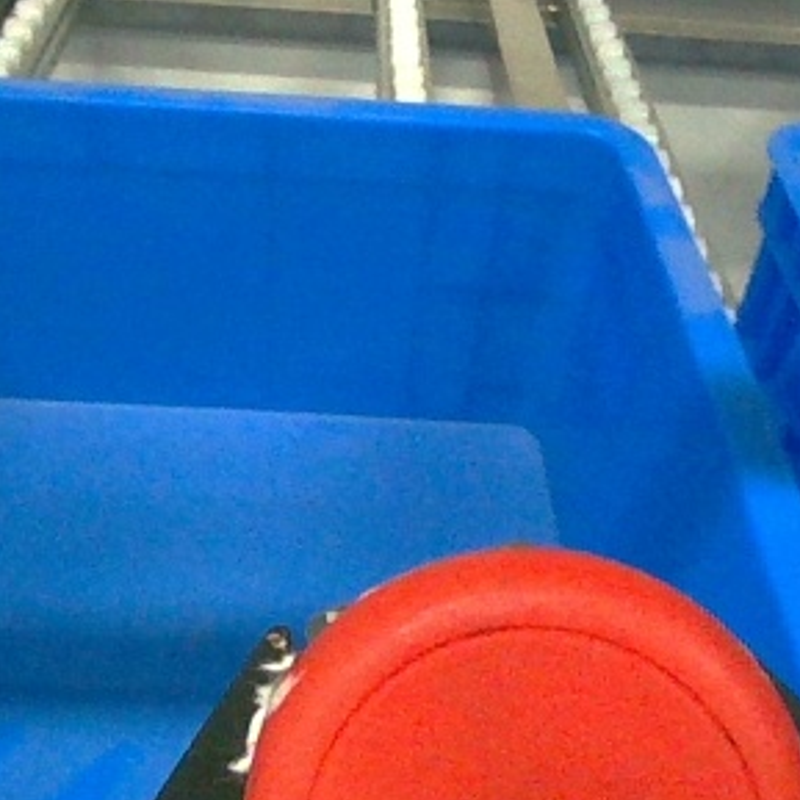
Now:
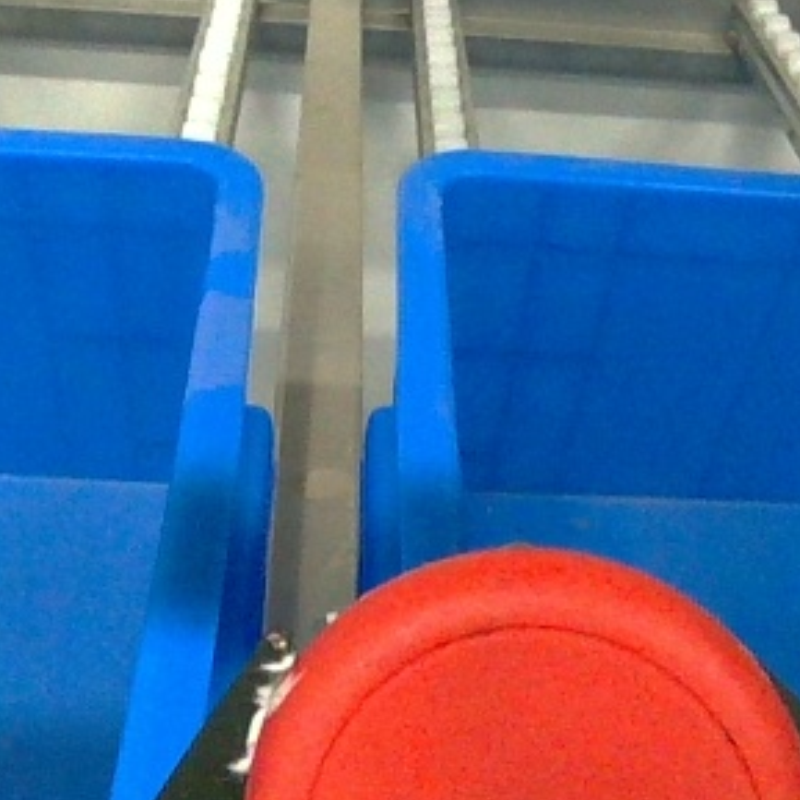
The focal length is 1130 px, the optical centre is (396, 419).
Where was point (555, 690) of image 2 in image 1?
moved
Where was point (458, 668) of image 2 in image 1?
moved
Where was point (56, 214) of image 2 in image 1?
[461, 177]
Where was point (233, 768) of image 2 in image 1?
on the gripper
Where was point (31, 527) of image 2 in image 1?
[383, 461]
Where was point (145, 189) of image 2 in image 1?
[544, 155]
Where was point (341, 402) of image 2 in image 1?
hidden
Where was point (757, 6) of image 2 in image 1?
out of view
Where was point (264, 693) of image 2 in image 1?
on the gripper
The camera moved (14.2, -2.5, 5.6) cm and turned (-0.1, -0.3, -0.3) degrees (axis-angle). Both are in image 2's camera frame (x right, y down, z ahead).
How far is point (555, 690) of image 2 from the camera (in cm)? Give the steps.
Match in image 1: it moved, so can't triangulate
Depth by eye ≈ 6.8 cm
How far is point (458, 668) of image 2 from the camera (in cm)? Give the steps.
Match in image 1: it moved, so can't triangulate
Depth by eye ≈ 6.9 cm
